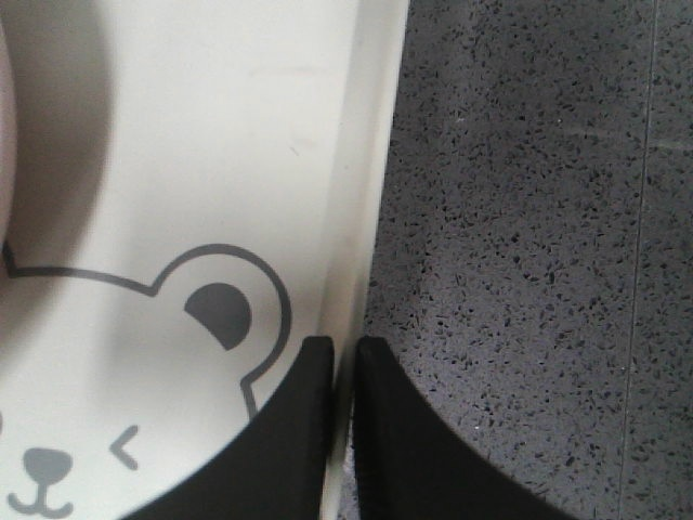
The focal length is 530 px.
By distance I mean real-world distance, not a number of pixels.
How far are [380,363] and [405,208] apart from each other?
0.130m

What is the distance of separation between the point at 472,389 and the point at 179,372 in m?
0.117

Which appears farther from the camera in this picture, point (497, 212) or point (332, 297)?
point (497, 212)

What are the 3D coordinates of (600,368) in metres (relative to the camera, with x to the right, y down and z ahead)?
(0.100, 0.050, 0.212)

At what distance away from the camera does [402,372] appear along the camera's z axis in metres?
0.100

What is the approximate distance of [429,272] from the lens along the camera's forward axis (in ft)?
0.724

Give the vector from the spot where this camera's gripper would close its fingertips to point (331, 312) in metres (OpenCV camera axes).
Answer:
(-0.004, -0.010, 0.029)

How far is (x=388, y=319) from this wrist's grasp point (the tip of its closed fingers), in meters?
0.099

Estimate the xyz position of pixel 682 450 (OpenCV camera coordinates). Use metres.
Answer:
(0.129, 0.080, 0.207)

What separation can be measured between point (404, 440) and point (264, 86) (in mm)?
112

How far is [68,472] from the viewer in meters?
0.149

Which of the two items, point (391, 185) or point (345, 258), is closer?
point (345, 258)

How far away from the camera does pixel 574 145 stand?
227 mm

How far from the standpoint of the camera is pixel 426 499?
6.1 centimetres

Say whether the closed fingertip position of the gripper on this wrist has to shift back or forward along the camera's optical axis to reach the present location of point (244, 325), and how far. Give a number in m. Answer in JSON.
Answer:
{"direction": "forward", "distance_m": 0.031}

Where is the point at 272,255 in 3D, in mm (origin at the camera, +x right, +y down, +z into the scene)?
(-21, 4, 153)

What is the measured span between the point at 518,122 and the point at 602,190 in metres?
0.044

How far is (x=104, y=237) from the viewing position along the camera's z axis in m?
0.151

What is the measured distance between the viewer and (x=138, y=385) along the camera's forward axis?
151 mm

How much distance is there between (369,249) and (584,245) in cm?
11.5

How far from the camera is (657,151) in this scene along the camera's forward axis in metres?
0.225

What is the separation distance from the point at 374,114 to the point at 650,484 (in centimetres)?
17.6

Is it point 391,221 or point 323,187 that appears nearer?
point 323,187

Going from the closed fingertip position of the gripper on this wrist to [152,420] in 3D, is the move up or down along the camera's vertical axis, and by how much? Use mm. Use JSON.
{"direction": "down", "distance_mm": 20}

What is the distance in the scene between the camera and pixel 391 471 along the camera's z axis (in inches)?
2.69
